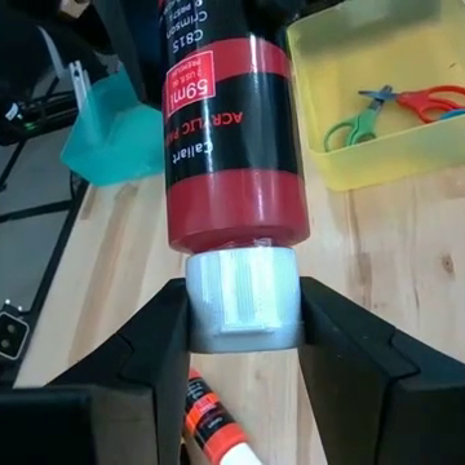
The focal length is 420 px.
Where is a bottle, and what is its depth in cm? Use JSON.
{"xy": [237, 207], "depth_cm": 8.6}
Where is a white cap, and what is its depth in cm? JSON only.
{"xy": [243, 279], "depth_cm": 8.6}
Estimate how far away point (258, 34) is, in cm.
9.6
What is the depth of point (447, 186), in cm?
39.4
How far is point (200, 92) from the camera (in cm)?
9.3
